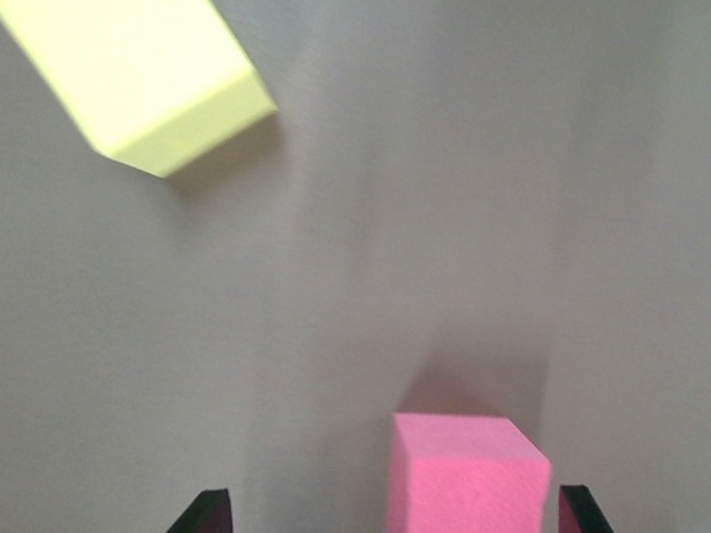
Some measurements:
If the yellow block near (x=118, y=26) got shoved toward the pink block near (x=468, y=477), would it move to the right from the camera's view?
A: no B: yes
B

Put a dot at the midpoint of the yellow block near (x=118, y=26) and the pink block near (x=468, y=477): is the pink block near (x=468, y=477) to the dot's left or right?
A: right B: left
A

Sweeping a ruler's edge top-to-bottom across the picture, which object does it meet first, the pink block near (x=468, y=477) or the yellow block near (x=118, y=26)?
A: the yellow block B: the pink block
A

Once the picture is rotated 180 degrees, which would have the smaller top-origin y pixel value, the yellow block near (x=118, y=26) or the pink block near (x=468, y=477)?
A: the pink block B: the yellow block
A

